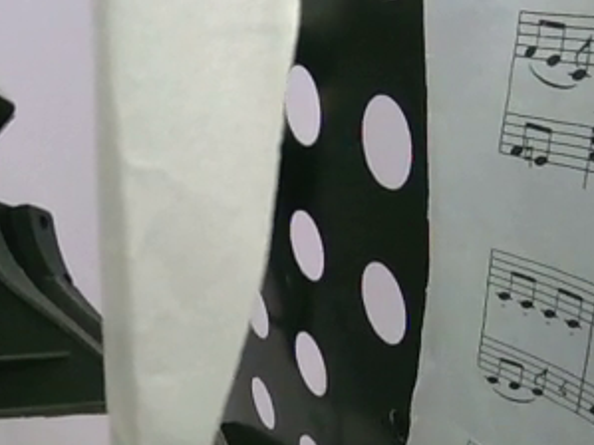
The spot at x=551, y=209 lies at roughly 5in from the camera.
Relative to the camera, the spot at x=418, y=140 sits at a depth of 7in.
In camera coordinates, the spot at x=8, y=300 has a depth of 12in.
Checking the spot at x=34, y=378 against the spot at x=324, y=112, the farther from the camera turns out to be the spot at x=34, y=378.
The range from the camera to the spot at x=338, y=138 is 8in.
